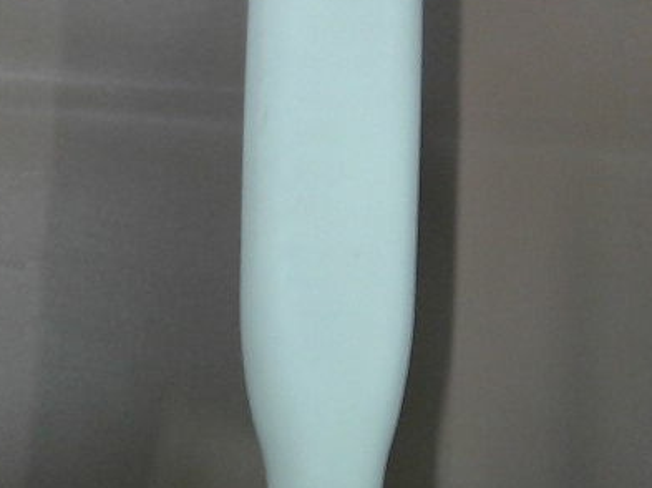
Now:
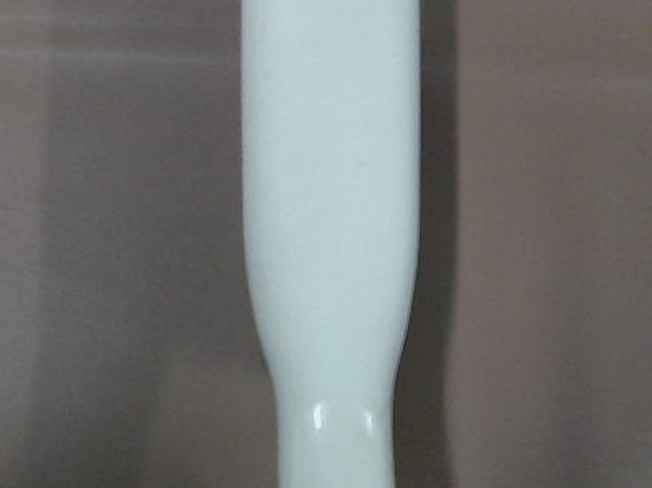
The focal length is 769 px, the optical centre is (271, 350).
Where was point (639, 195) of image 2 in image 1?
[630, 267]
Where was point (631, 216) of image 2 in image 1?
[621, 288]
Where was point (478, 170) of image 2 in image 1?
[474, 238]
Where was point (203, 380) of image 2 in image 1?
[199, 440]
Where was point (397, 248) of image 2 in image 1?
[395, 332]
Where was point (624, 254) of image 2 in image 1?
[614, 325]
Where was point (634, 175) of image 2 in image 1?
[626, 247]
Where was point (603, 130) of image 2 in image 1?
[596, 202]
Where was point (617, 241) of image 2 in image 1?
[608, 312]
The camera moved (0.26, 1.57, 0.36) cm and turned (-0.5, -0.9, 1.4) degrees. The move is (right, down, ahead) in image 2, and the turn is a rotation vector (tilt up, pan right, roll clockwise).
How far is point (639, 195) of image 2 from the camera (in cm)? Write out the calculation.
In image 1: (630, 267)
Lens distortion: small
With the camera's turn undone = (630, 267) rotated by (0.5, 0.9, -1.4) degrees = (643, 251)
Shift in y = 251 - 195 = 56 px
Pixels from centre = 251 - 350 = -99 px
Depth = (focal length * move down - pixels from centre * move ahead) / shift = (769 * 1.57 - (-99) * 0.36) / 56 = (1207.33 - (-35.64)) / 56 = 1242.97 / 56 = 22.2 cm
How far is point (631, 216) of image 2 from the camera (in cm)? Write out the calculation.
In image 1: (621, 288)
Lens distortion: small
With the camera's turn undone = (621, 288) rotated by (0.5, 0.9, -1.4) degrees = (634, 272)
Shift in y = 272 - 216 = 56 px
Pixels from centre = 272 - 350 = -78 px
Depth = (focal length * move down - pixels from centre * move ahead) / shift = (769 * 1.57 - (-78) * 0.36) / 56 = (1207.33 - (-28.08)) / 56 = 1235.41 / 56 = 22.1 cm
